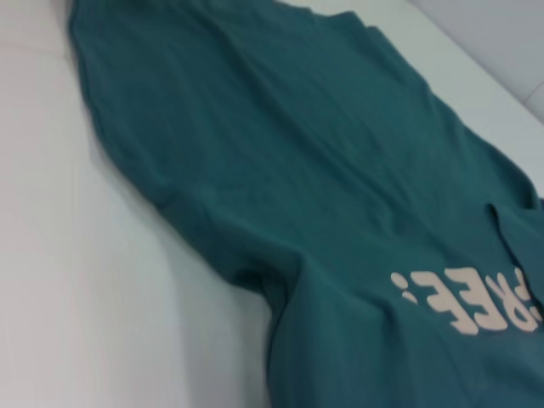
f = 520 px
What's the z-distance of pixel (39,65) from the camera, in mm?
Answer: roughly 341 mm
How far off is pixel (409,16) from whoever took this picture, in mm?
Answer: roughly 1062 mm
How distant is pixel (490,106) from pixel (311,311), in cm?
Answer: roughly 72.8 cm
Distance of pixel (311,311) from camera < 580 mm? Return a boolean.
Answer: true
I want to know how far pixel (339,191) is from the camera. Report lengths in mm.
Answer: roughly 400 mm
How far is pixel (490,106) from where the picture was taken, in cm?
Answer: roughly 84.6 cm
